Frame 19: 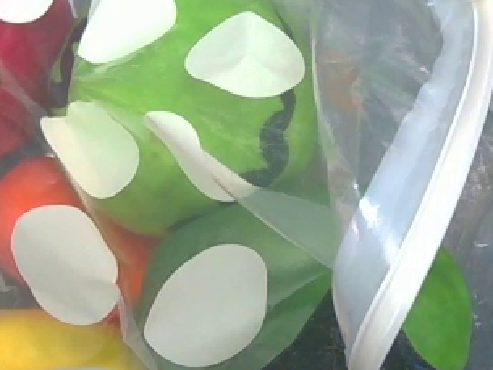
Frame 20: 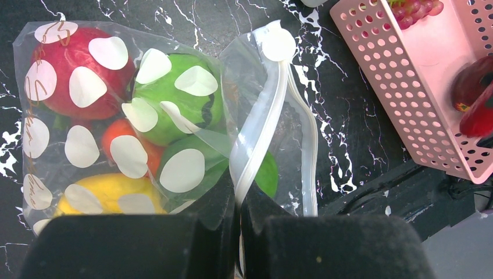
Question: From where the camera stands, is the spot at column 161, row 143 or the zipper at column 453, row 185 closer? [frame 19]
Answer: zipper at column 453, row 185

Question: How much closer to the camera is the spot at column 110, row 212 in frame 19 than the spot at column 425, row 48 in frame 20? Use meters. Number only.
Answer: 0.180

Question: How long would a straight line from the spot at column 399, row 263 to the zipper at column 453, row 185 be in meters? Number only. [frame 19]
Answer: 0.019

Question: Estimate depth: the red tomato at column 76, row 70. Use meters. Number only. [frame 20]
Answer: 0.167

